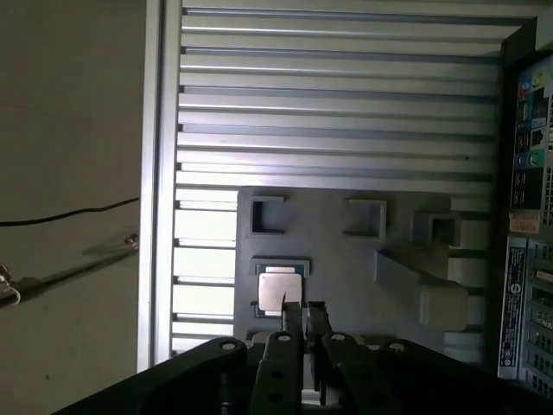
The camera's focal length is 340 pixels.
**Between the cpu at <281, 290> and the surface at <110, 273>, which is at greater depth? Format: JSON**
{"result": "surface at <110, 273>"}

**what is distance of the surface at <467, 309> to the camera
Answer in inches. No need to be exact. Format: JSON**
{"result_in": 8}

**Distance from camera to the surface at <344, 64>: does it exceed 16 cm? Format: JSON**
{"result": true}

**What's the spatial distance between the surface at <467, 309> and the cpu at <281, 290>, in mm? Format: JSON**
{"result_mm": 169}

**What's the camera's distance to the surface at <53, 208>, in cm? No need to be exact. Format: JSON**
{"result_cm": 119}

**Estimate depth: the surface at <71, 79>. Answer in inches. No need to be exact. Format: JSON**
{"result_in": 46}

